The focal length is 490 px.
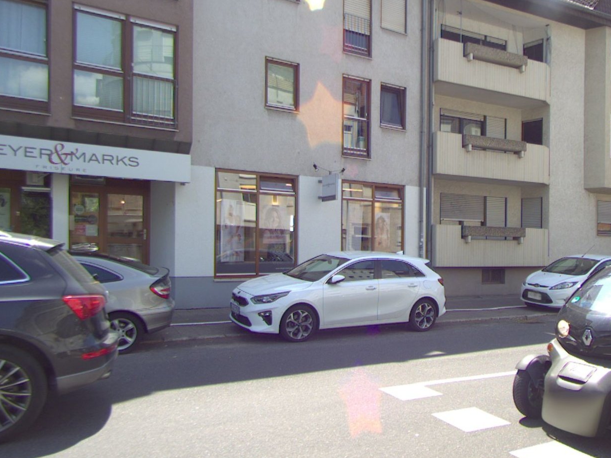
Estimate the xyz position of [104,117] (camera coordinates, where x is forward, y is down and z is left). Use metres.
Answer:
(10.76, -2.20, 4.08)

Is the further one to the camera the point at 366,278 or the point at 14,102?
the point at 14,102

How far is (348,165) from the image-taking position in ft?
45.4

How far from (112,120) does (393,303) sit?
6828 millimetres

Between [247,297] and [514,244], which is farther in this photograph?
[514,244]

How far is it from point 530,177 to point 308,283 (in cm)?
1106

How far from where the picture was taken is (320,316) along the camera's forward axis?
8498 mm

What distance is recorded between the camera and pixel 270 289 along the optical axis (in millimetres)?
8419

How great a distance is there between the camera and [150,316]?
455cm

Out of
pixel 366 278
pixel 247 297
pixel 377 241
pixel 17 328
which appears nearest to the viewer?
pixel 17 328

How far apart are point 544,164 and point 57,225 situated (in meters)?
14.9

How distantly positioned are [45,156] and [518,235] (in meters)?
13.4

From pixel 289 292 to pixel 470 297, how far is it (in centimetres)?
793

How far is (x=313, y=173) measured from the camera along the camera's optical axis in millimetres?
13370

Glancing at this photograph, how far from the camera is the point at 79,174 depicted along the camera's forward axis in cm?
1046

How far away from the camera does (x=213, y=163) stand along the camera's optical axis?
12235 mm

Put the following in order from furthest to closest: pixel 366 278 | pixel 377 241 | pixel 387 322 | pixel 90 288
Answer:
1. pixel 377 241
2. pixel 387 322
3. pixel 366 278
4. pixel 90 288

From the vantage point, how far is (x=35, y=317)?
160 inches

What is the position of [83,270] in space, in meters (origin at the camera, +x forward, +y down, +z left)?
(4.39, 0.34, 1.85)

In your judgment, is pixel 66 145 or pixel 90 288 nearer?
pixel 90 288

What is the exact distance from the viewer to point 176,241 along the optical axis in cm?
1181

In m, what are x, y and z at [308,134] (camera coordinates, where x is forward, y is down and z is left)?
(13.34, -2.42, -0.12)

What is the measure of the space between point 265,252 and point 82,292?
1184 cm
